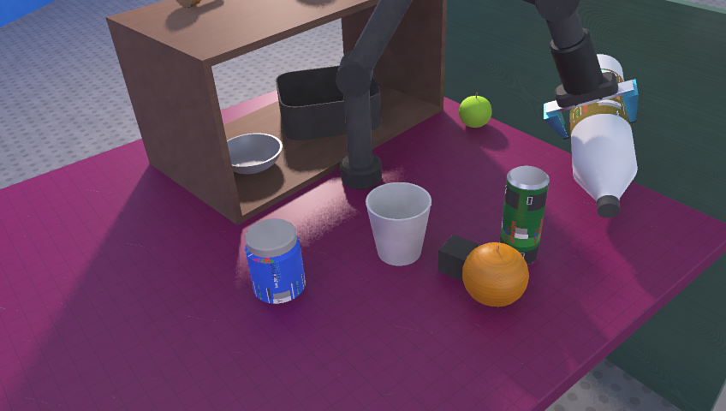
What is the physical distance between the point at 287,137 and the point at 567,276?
568 millimetres

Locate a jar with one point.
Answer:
[275,260]

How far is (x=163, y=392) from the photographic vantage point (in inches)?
27.19

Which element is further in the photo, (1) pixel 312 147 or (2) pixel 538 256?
(1) pixel 312 147

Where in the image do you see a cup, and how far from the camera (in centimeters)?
(399, 234), 80.0 centimeters

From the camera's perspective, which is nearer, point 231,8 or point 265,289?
point 265,289

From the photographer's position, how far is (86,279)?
2.801 feet

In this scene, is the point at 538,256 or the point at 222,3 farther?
the point at 222,3

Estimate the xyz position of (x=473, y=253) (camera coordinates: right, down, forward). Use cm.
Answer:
(13.8, 6.0, 75.8)

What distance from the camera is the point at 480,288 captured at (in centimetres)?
73.7

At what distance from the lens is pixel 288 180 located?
3.325 ft

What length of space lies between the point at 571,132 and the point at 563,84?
106 mm

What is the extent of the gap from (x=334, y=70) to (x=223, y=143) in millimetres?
433

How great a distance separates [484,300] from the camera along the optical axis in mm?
744

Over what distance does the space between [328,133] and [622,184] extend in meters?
0.518

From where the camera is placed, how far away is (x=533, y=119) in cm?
146.7

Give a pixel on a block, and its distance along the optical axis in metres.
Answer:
[455, 256], 0.797 metres

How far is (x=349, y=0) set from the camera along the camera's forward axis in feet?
3.128

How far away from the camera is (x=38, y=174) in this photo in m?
2.498

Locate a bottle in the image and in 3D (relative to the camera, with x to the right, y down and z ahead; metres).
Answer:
[604,146], at (0.341, -0.083, 0.860)

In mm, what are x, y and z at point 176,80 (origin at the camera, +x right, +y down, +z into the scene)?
(-265, -177, 862)
